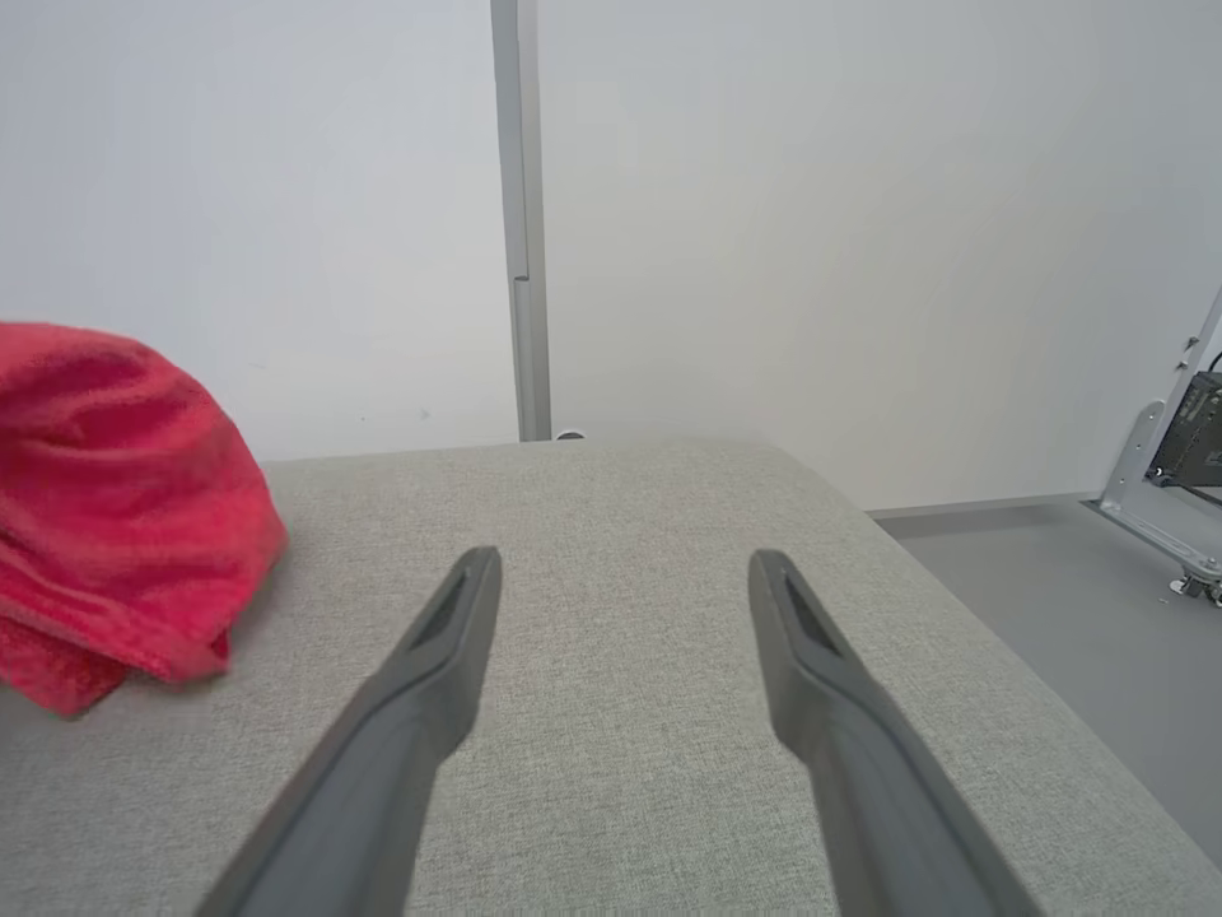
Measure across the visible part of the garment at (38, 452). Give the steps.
Actual span ≈ 12.8 cm
Opposite edges: (4, 680), (57, 327)
Span in the image = √((57 − 4)² + (680 − 327)²) = 357 px
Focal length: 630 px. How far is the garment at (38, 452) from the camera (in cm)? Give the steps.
Depth = focal length × actual span / span in the image = 630 × 12.8 / 357 = 22.6 cm
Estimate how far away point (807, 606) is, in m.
0.091
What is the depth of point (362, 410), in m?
0.665
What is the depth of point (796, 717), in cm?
8.2
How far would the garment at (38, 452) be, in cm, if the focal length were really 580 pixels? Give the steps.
Depth = focal length × actual span / span in the image = 580 × 12.8 / 357 = 20.8 cm
